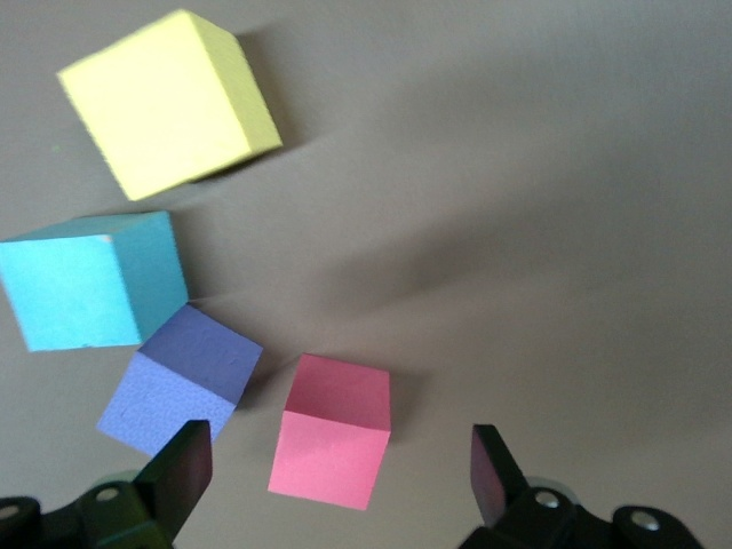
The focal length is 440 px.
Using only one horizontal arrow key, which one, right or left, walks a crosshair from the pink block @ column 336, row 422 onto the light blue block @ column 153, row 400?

left

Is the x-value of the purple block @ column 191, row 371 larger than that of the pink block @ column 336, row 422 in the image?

no

